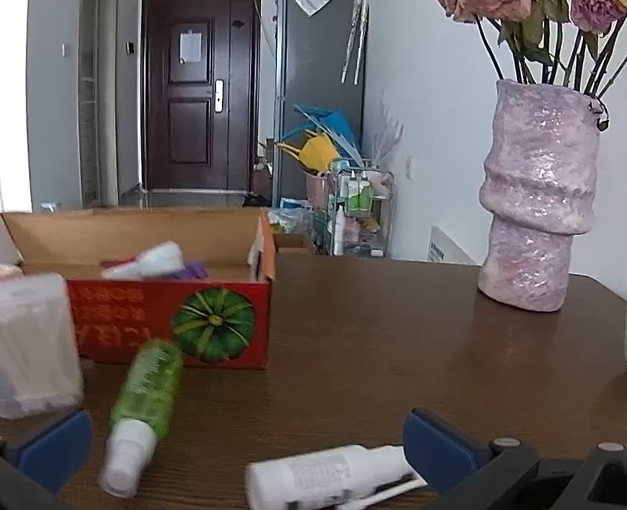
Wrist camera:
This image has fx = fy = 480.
Q: Taking 5 meters as the threshold, is the spot at (239, 15) beyond it from the camera?
[a] Yes [b] No
A: [b]
Q: From where this photo was taken, how far away is the spot at (156, 167)?
[a] 42.353 meters [b] 20.123 meters [c] 9.560 meters [d] 4.542 meters
A: [d]
Q: Would the spot at (491, 200) be farther from the viewpoint than the spot at (102, 71)?
[a] No [b] Yes
A: [a]
Q: Order the spot at (343, 270) and the spot at (15, 481) by distance to the camera: which is closest?
[a] the spot at (15, 481) [b] the spot at (343, 270)
A: [a]
Q: How far away from the viewer does the spot at (578, 336) sit?
[a] 0.239 meters [b] 1.448 meters [c] 0.436 meters [d] 0.794 meters
A: [c]
Q: If you stretched a string from the spot at (239, 15) straight to the spot at (578, 336), how long would it be?
[a] 13.829 meters [b] 7.878 meters [c] 4.488 meters
A: [c]
Q: Work out how far the spot at (343, 270) is from the spot at (102, 71).
[a] 15.376 meters [b] 6.063 meters [c] 3.808 meters [d] 9.656 meters
A: [c]
